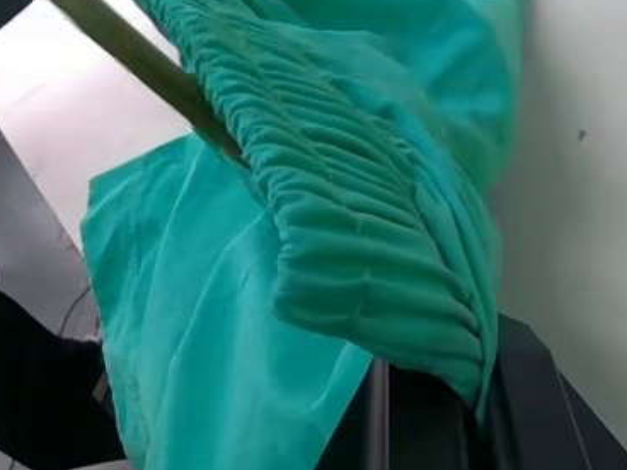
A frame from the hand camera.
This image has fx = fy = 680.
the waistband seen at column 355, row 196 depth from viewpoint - 8 cm
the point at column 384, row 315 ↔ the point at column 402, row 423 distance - 1 cm
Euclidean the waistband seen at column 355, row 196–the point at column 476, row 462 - 3 cm
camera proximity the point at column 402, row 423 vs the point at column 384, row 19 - the point at column 402, row 423
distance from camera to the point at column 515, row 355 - 7 cm
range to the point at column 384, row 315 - 7 cm
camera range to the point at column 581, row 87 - 21 cm
